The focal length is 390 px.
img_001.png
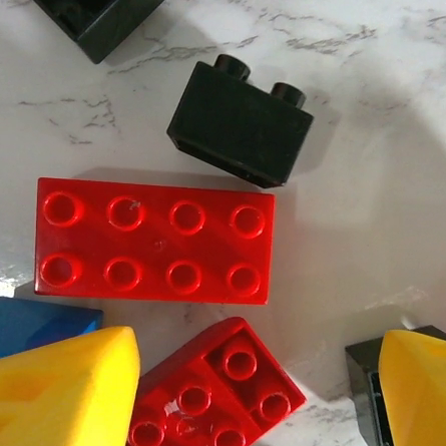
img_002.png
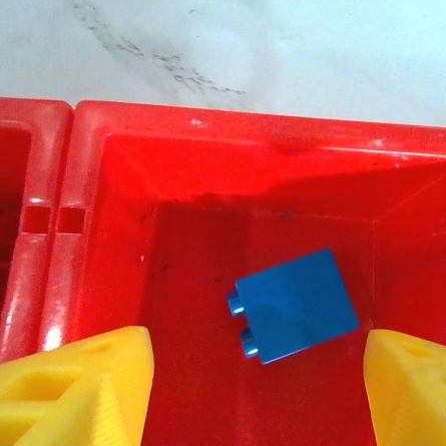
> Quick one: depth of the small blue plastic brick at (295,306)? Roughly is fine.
It's about 145 mm away.
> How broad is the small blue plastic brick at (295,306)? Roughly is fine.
It measures about 37 mm.
